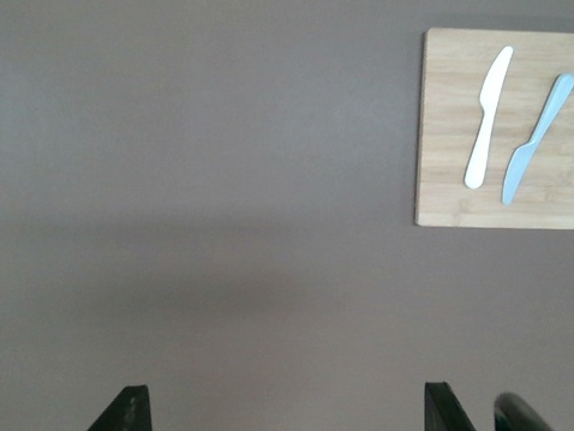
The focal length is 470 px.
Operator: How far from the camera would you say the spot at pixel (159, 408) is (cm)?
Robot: 62.0 cm
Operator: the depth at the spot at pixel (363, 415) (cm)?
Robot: 60.9 cm
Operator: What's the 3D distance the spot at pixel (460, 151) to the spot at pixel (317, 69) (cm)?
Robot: 20.3 cm
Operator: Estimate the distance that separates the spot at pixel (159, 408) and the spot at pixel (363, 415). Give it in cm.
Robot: 27.1 cm
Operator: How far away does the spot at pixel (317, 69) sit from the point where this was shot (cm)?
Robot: 56.5 cm
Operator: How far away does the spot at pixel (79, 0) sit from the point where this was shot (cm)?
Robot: 56.8 cm
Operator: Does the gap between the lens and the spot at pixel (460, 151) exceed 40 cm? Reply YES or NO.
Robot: YES
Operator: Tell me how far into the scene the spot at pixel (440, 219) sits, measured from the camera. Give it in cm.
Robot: 57.3 cm
